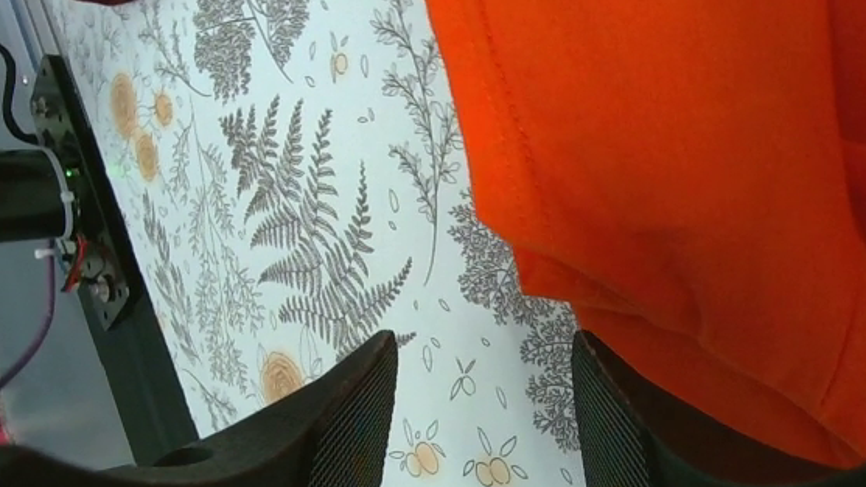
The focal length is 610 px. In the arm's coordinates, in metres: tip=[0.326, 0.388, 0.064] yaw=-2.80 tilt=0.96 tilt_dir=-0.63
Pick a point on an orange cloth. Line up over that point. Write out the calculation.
Orange cloth: at (717, 86)
Where the gripper would land: (577, 314)
Gap right in the picture ≈ 0.047 m
Gap up in the picture ≈ 0.059 m
Picture right, in the arm's axes = (cos(yaw), sin(yaw)) = (cos(-2.80), sin(-2.80)) = (-0.942, -0.335)
Picture up, in the arm's axes = (-sin(yaw), cos(yaw)) = (0.335, -0.942)
Move = gap right × picture right + gap up × picture up = 0.047 × (-0.942, -0.335) + 0.059 × (0.335, -0.942) = (-0.025, -0.071) m
Target = tip + move = (0.326, 0.388) + (-0.025, -0.071) = (0.301, 0.317) m
Distance to move = √((-0.025)² + (-0.071)²) = 0.075 m
Already lined up (within 0.02 m)? 0.075 ≥ 0.02, so no
